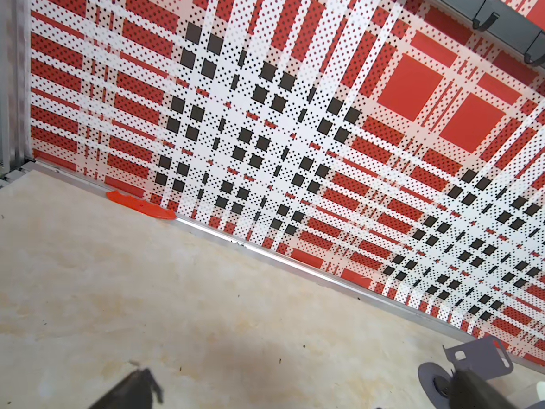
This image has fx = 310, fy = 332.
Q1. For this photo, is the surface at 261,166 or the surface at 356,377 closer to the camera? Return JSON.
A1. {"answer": "surface at 356,377"}

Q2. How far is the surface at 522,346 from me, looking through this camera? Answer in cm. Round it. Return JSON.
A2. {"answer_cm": 67}

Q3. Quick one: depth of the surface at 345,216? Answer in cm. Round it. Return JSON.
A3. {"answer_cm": 58}

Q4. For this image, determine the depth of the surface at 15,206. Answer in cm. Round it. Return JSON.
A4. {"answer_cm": 46}

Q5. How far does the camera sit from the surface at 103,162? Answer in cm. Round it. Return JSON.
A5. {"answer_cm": 57}

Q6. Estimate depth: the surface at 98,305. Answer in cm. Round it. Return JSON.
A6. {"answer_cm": 40}

